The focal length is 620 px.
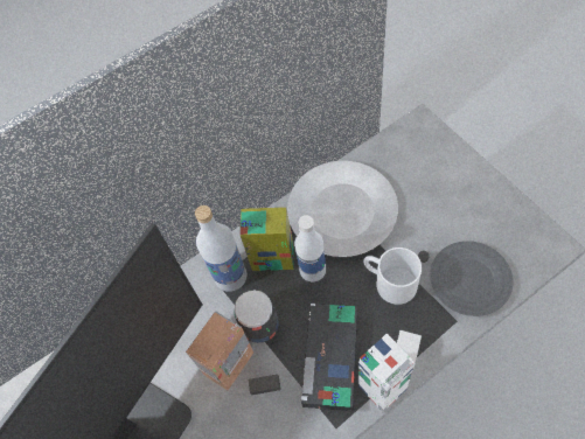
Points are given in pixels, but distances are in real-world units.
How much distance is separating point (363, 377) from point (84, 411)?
50.3cm

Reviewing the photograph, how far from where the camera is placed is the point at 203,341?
3.889 feet

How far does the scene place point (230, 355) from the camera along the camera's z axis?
1218 millimetres

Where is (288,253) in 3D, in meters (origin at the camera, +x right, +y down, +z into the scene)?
(-0.008, 0.075, 1.354)

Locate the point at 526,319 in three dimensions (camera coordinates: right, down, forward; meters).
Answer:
(0.731, 0.312, 1.940)

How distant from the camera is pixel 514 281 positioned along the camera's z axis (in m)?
1.37

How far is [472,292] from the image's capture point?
136.0 centimetres

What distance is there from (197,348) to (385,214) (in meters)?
0.55

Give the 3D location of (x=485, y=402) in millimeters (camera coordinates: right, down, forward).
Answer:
(568, 538, 1834)

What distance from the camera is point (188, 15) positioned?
8.894ft

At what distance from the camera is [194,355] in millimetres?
1174

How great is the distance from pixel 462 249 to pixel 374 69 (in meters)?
0.58

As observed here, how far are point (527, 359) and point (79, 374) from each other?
1.39 metres

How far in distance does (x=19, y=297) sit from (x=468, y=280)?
1.03 meters

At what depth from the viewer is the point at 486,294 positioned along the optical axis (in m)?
1.35

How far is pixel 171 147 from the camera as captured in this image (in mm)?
1408

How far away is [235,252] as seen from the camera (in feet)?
4.26
